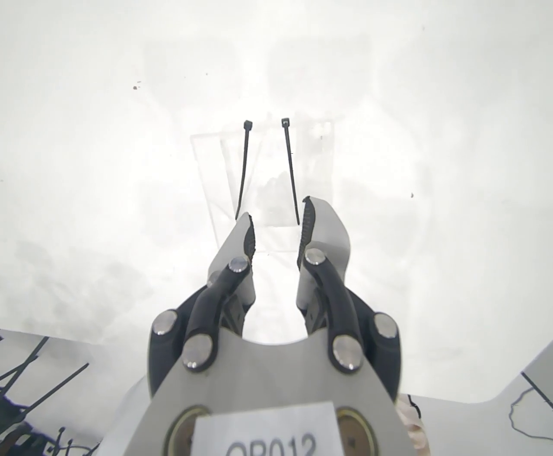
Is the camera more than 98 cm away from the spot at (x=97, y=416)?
Yes.

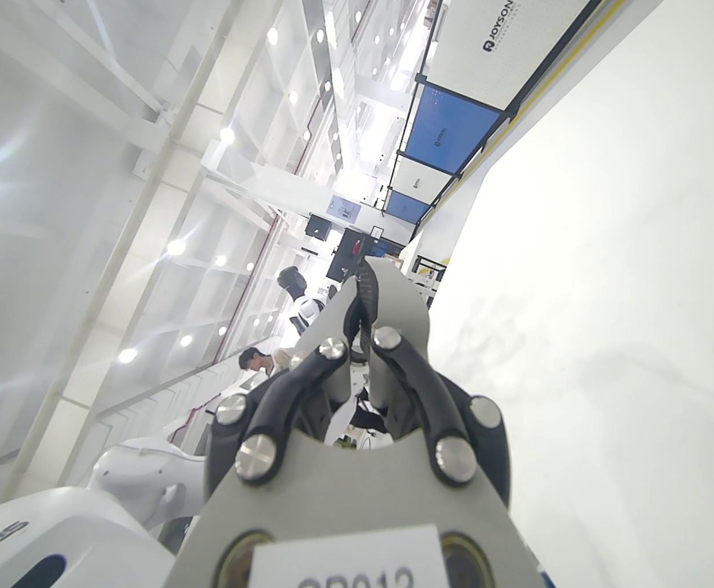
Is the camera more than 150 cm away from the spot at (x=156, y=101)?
Yes.

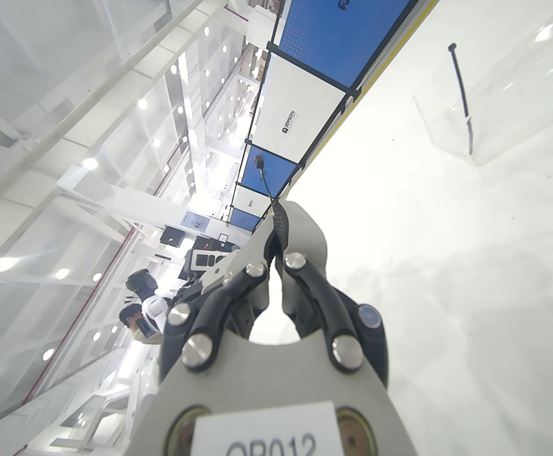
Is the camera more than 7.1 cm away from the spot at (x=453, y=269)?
Yes.

